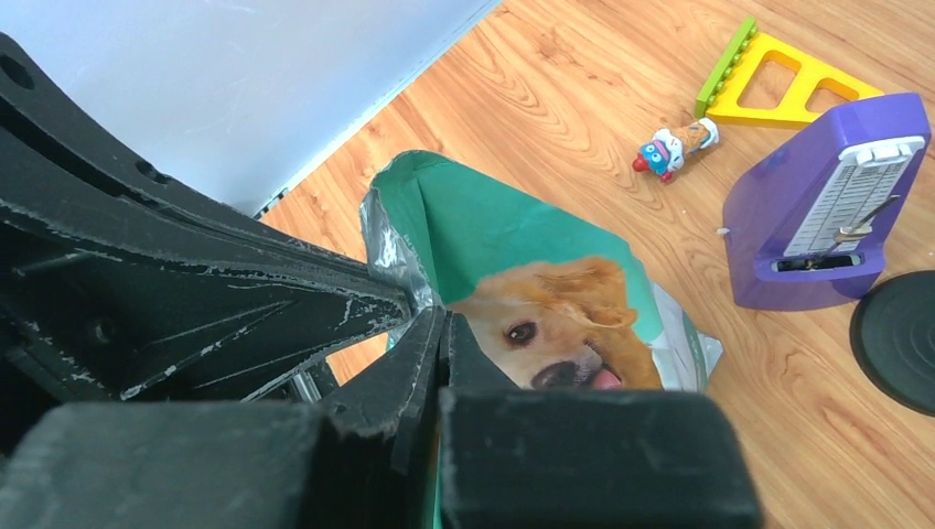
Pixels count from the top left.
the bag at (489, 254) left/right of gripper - Right
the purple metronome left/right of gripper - Right
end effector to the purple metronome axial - 12.7 cm
